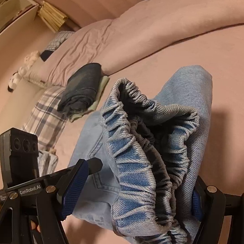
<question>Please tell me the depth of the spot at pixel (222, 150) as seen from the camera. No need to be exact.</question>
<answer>0.15 m</answer>
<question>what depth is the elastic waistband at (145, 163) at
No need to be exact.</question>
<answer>0.07 m</answer>
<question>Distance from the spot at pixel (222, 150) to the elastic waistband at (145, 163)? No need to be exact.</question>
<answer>0.14 m</answer>
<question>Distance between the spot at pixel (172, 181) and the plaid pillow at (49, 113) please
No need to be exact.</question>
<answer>0.74 m</answer>
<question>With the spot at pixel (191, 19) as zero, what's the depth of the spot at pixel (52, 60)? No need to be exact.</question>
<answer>0.57 m</answer>
